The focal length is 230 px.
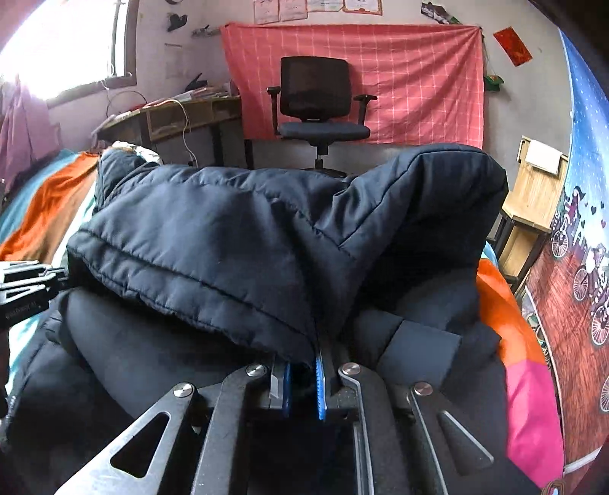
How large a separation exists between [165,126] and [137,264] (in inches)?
40.75

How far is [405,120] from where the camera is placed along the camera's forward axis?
1269 millimetres

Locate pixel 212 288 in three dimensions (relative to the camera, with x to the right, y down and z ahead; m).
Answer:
(-0.034, 0.008, 0.083)

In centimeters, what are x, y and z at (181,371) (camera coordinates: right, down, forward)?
(-5.9, 5.1, 9.4)

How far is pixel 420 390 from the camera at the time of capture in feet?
0.212

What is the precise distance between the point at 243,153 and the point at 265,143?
21.3 cm

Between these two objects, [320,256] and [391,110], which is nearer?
[320,256]

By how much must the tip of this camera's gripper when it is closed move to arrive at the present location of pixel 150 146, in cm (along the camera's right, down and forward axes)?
(-60.5, -51.3, 56.1)

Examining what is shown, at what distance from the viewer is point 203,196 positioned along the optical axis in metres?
0.106

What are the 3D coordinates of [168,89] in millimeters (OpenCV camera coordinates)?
(-853, -1122, 974)

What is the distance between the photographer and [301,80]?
43.21 inches

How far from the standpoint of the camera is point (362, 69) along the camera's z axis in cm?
109.8

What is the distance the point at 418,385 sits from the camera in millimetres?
67

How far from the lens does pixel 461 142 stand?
1.260 meters

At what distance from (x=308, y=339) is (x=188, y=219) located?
0.075m

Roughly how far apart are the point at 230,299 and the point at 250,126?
5.583ft

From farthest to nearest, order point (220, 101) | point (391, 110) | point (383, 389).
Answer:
point (391, 110) → point (220, 101) → point (383, 389)

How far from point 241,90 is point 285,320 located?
1.773 metres

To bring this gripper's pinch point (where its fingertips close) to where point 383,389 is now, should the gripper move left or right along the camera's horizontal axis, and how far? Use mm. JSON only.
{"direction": "right", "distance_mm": 25}

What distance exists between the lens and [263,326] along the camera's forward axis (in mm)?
84

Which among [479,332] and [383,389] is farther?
[479,332]

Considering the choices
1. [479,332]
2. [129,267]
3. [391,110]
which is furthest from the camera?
[391,110]

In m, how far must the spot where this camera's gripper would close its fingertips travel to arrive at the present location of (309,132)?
1.131

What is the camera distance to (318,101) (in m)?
1.187

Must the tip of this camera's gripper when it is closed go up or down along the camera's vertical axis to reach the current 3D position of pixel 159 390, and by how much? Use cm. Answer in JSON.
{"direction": "down", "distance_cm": 2.3}

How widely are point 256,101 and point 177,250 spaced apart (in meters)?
1.696

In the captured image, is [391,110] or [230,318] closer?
[230,318]
